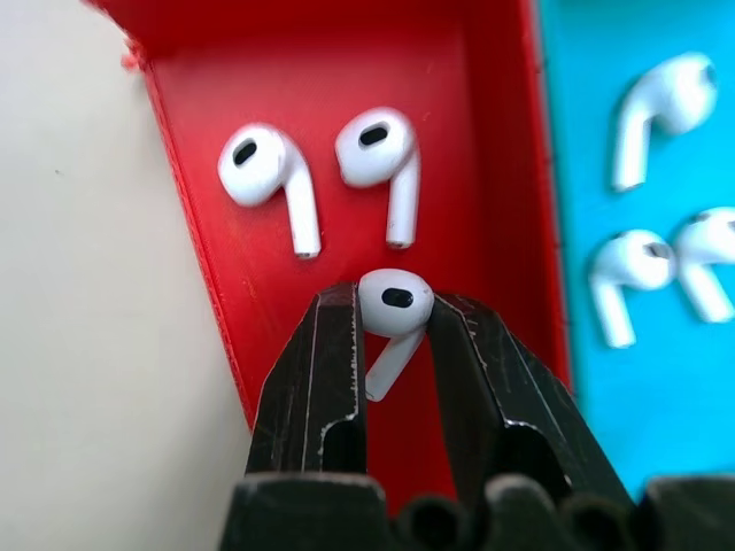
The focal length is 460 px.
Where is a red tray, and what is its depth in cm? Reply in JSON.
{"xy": [294, 66], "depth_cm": 9.8}
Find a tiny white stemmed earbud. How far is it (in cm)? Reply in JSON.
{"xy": [674, 94], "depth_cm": 10.3}
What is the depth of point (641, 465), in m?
0.133
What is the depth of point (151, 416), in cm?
11.5
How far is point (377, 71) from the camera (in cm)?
9.9
